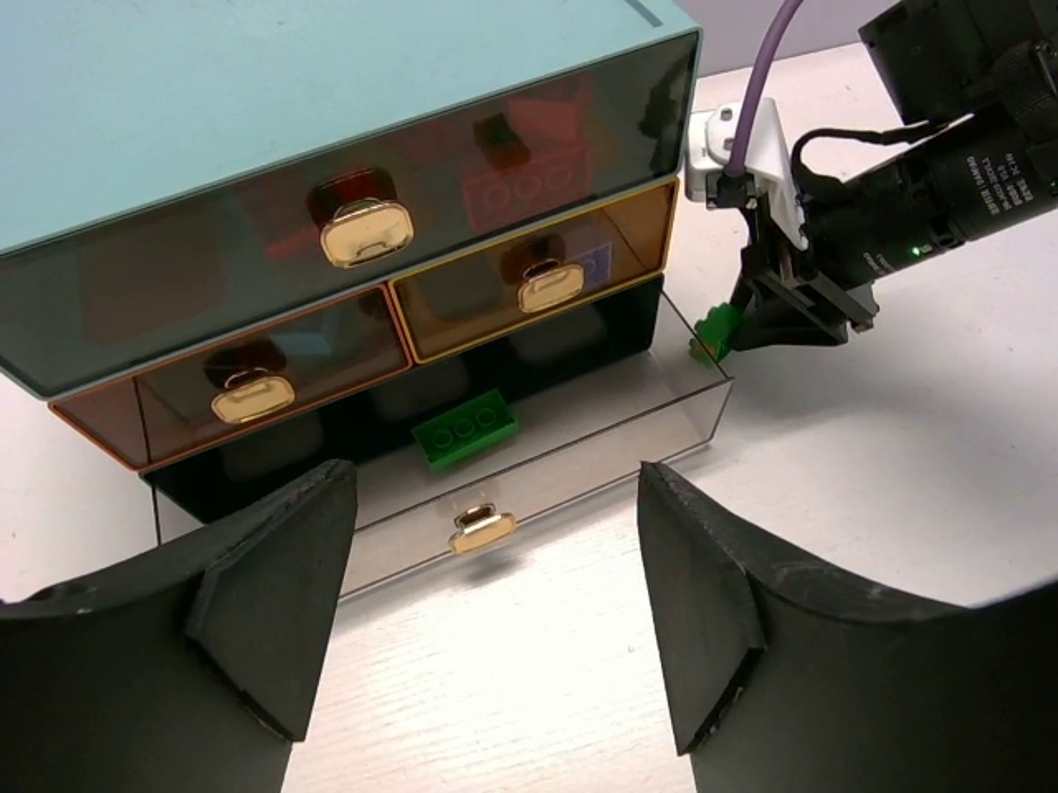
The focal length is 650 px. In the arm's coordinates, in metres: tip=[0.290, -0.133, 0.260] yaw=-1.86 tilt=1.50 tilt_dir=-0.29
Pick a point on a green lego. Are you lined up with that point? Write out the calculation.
Green lego: at (471, 428)
Spot straight below the gripper: (529, 697)
Error right in the picture: about -0.036 m
Error up in the picture: about 0.160 m
Picture right, in the arm's axes = (cos(yaw), sin(yaw)) = (cos(-1.86), sin(-1.86)) = (-0.285, -0.958)
Picture up, in the arm's axes = (-sin(yaw), cos(yaw)) = (0.958, -0.285)
Move = error right * picture right + error up * picture up = -0.036 * (-0.285, -0.958) + 0.160 * (0.958, -0.285) = (0.164, -0.011) m
Goal = tip + move = (0.290, -0.133) + (0.164, -0.011) = (0.454, -0.144) m
Distance to move = sqrt(0.164^2 + (-0.011)^2) = 0.164 m
Lined up (within 0.02 m)? 0.164 >= 0.02, so no
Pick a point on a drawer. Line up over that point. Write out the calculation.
Drawer: at (465, 301)
Spot straight below the gripper: (529, 697)
Error right in the picture: about -0.030 m
Error up in the picture: about 0.178 m
Picture right, in the arm's axes = (cos(yaw), sin(yaw)) = (cos(-1.86), sin(-1.86)) = (-0.285, -0.958)
Picture up, in the arm's axes = (-sin(yaw), cos(yaw)) = (0.958, -0.285)
Move = error right * picture right + error up * picture up = -0.030 * (-0.285, -0.958) + 0.178 * (0.958, -0.285) = (0.179, -0.022) m
Goal = tip + move = (0.290, -0.133) + (0.179, -0.022) = (0.469, -0.155) m
Distance to move = sqrt(0.179^2 + (-0.022)^2) = 0.180 m
Lined up before the move (within 0.02 m)? 0.180 >= 0.02, so no
